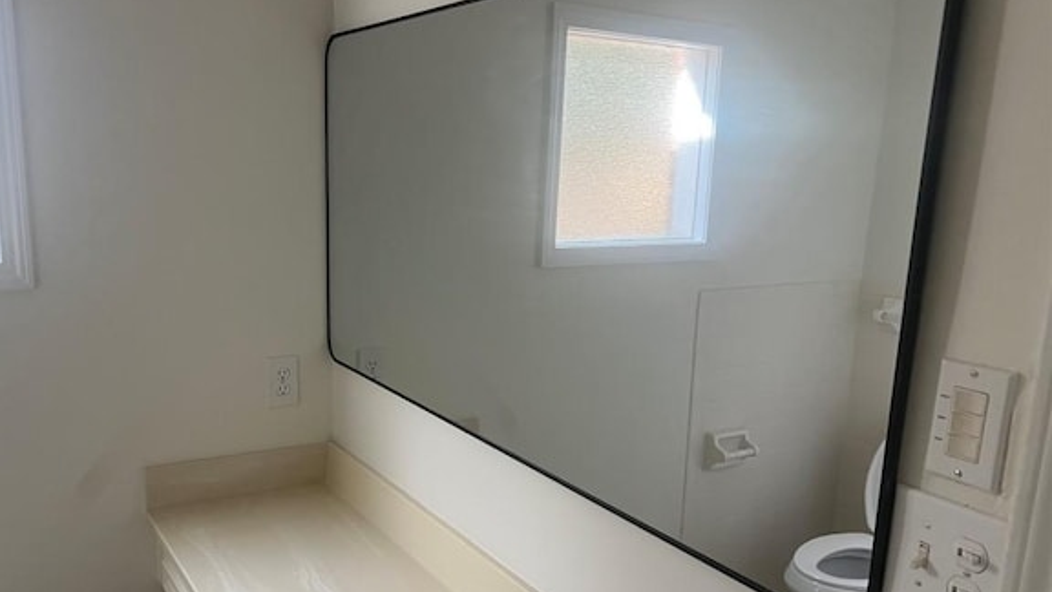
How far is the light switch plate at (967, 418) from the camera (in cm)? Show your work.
Opposite edges: (981, 364), (960, 484)
Physical span ≈ 11.9 cm
Span in pixels = √((981 - 960)² + (484 - 364)²) = 122 px
Focal length ≈ 870 px
Depth = focal length × physical span / span in pixels = 870 × 11.9 / 122 = 84.9 cm
